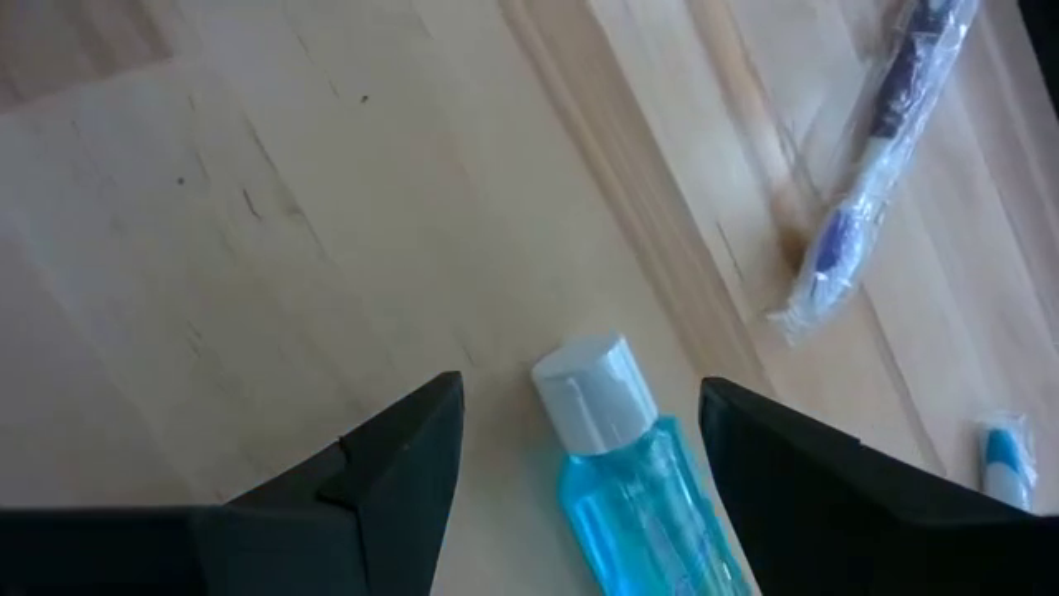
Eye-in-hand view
In this photo, of the white cap located at (x=589, y=383) and the small blue white-capped tube located at (x=1010, y=474), the one closer to the camera is the white cap.
The distance from the white cap located at (x=589, y=383) to the small blue white-capped tube located at (x=1010, y=474) is 17.4 cm.
A gripper closing on the white cap located at (x=589, y=383) needs an opening of about 2.2 cm.
